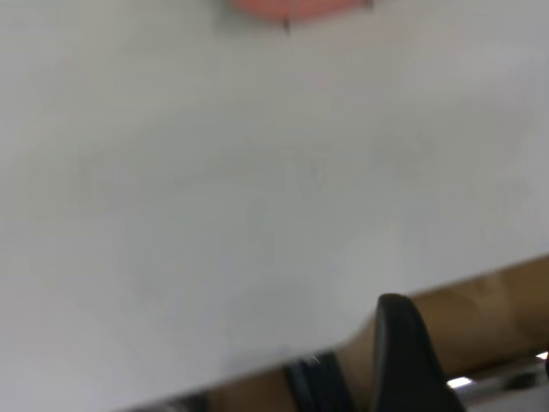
The actual distance between point (400, 50) and point (113, 53) is close to 0.276 metres.
Relative to the camera, point (400, 50) sits at a depth of 0.501 metres.
A straight line from point (105, 356) to point (419, 234) would be 0.288 metres long.
Going straight from point (140, 119) to point (40, 245) covers 0.144 metres.
The estimated depth of point (113, 53) from the camera is 0.516 metres.
In this image, the depth of point (140, 119) is roughly 0.498 metres.
